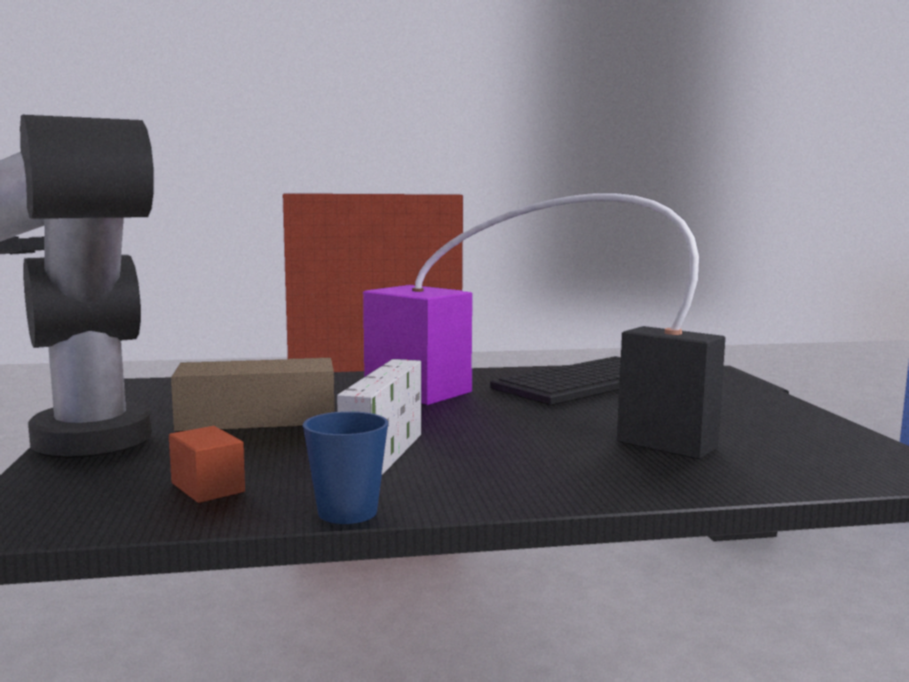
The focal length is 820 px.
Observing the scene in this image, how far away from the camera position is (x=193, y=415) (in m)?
1.049

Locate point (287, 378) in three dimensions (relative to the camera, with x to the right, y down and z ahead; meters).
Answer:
(-0.216, 0.049, 1.063)

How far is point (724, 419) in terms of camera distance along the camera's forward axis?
1.123 metres

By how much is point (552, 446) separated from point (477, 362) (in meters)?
4.305

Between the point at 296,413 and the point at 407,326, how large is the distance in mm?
211

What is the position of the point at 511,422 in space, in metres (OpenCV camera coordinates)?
(0.076, 0.108, 1.102)

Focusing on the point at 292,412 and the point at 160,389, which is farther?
the point at 160,389

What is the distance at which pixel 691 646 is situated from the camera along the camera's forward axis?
2.037m

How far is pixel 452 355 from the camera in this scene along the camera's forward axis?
121.1cm

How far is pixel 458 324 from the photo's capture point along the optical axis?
1.214m

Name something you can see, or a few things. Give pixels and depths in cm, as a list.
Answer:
- cup (346, 463): 74.7 cm

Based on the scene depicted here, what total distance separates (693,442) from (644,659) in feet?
4.012

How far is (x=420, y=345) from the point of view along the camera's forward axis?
117.4cm

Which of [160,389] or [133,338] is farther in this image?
[160,389]

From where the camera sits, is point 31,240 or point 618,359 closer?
point 31,240

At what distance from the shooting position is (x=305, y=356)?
235.6cm

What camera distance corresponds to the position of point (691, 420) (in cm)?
95.3

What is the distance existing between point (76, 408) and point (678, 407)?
2.297 ft
